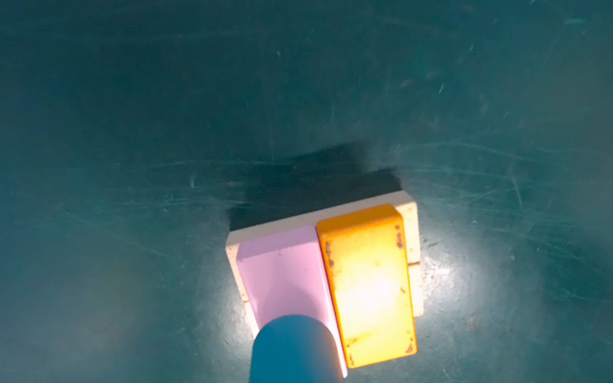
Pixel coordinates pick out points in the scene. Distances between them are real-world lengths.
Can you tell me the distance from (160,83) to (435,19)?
0.341ft

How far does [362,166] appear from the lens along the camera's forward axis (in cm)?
13.8

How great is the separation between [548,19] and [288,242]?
122mm

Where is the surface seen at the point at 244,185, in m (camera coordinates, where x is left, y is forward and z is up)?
(0.027, 0.137, 0.002)

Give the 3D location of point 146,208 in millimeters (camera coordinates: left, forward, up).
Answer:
(69, 137, -8)

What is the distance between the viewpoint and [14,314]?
14.6cm

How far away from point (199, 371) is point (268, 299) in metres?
0.077

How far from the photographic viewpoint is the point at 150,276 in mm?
146

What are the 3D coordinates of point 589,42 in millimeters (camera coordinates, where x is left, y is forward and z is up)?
(-105, 130, 51)

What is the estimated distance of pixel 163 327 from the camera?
154mm

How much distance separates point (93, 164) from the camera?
13.0 centimetres

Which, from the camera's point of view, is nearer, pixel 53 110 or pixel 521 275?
pixel 53 110

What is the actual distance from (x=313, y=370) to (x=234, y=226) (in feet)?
0.236

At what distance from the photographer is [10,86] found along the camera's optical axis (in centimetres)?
12.0

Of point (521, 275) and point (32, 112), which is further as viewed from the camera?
point (521, 275)

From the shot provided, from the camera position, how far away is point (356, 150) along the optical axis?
0.136 m

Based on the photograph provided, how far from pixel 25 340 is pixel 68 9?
0.145 metres

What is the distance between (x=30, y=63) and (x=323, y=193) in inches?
4.70

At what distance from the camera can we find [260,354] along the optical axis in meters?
0.097

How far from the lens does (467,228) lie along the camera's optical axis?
0.489 feet
